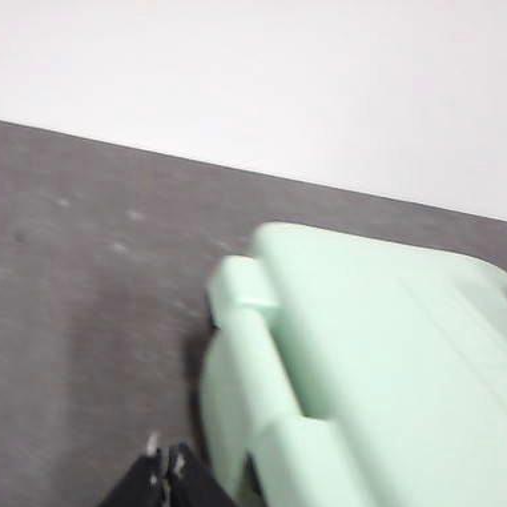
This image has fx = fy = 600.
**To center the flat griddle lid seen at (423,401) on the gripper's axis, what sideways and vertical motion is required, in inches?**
right: 3.7; down: 1.4

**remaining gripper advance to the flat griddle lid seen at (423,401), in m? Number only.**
0.093

